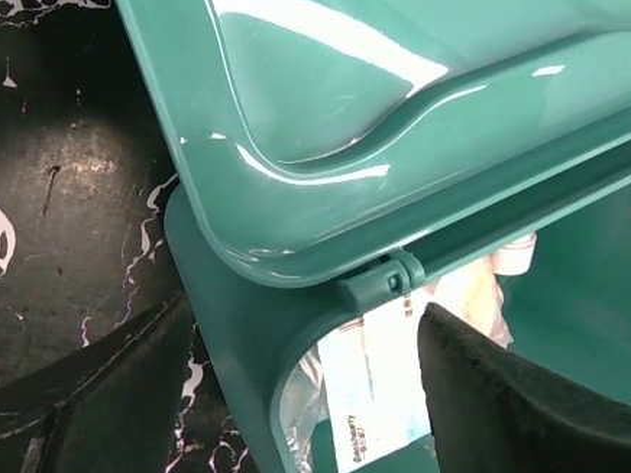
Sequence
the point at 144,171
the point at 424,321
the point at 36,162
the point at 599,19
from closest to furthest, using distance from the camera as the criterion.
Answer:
the point at 424,321
the point at 599,19
the point at 36,162
the point at 144,171

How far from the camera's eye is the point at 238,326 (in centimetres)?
15.9

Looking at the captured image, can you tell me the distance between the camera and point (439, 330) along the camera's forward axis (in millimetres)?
123

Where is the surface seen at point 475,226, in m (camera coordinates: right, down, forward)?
(0.042, -0.003, 0.148)

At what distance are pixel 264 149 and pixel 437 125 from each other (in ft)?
0.150

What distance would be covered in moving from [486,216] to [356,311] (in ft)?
0.159

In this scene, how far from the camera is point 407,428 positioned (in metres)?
0.219

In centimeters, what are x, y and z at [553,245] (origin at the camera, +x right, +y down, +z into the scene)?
(13.5, 0.5, 32.3)

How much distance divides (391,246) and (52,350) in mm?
171

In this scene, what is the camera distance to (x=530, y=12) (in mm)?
167

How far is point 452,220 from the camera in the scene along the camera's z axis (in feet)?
0.471

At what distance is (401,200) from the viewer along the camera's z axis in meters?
0.146

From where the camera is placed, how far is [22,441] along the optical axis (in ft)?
0.208

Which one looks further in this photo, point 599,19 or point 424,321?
point 599,19

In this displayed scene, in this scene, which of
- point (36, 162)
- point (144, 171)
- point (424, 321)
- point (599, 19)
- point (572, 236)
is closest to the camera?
point (424, 321)

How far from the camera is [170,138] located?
114 millimetres

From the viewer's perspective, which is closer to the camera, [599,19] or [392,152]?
[392,152]

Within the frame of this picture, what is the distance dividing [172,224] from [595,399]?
6.72 inches

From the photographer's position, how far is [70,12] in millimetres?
188

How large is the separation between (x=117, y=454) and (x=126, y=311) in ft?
0.522

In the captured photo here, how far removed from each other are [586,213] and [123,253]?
23.3 cm

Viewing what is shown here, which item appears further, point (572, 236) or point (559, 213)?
point (572, 236)

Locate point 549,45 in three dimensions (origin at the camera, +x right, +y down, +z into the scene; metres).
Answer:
(0.070, -0.057, 0.169)
